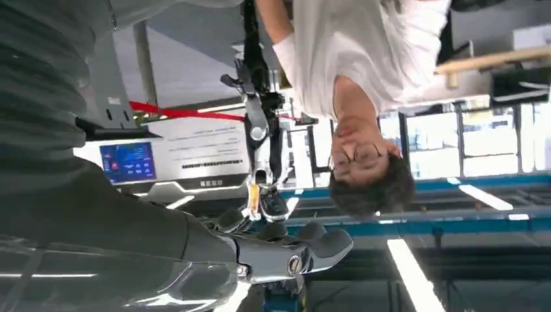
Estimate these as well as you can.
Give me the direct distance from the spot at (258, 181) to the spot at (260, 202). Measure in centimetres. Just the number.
32.4
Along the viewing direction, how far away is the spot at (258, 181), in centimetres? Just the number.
175.7
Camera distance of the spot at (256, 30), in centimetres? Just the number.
195.6
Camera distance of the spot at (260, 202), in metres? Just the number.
2.031
